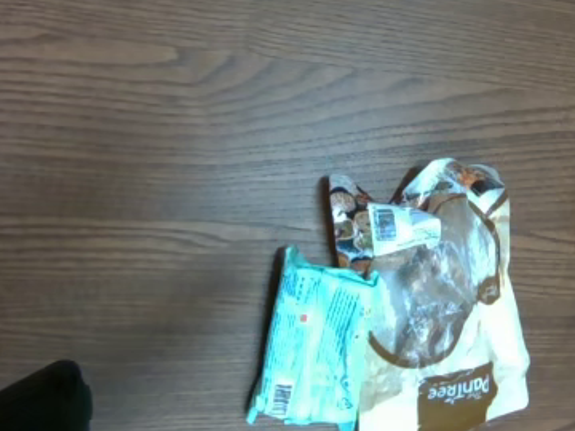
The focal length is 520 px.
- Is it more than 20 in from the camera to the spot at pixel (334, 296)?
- Nope
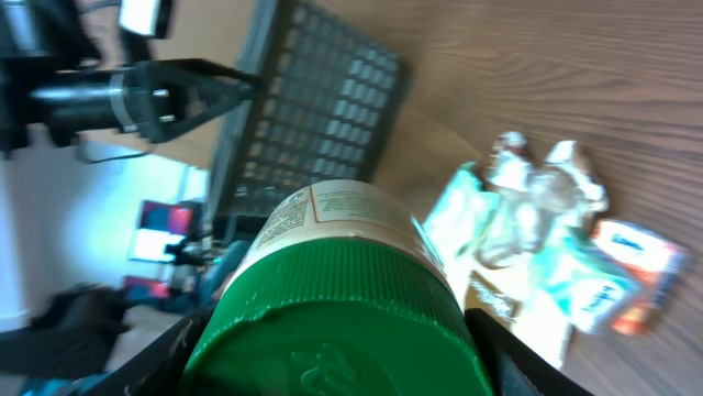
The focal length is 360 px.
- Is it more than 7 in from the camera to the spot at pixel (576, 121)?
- Yep
